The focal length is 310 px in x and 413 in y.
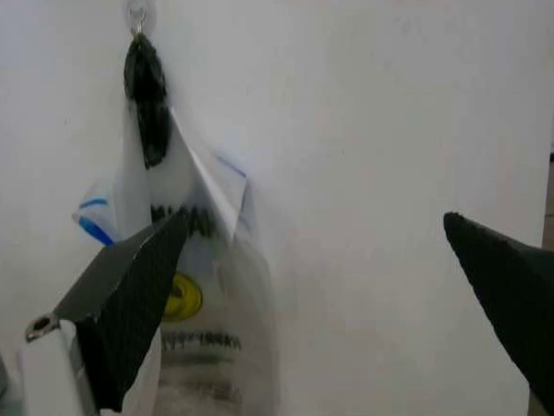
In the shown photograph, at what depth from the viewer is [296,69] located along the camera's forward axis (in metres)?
0.39

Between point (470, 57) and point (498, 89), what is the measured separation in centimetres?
4.6

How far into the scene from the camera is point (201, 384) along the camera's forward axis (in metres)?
0.47

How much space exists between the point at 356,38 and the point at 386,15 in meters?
0.04

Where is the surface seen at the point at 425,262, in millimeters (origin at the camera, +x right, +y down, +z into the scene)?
(202, 56, 419)

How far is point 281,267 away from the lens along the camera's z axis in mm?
434

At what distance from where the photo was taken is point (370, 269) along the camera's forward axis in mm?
425

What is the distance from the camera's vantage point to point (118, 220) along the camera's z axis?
1.033 feet

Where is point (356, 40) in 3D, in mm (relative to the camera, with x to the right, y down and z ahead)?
(97, -152, 377)

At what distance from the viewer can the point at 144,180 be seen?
0.38 metres

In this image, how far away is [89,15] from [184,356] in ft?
1.21

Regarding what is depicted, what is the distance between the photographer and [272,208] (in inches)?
16.54

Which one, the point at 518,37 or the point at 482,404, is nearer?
the point at 518,37

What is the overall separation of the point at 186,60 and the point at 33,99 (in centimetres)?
21.4

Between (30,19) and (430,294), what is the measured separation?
0.59 metres

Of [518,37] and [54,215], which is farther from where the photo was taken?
[54,215]

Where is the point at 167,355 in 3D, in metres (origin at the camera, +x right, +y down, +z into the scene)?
(-0.165, 0.166, 0.464)

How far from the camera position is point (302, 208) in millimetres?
417

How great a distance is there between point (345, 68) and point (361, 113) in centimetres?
4.7

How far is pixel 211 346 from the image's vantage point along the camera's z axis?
458 mm
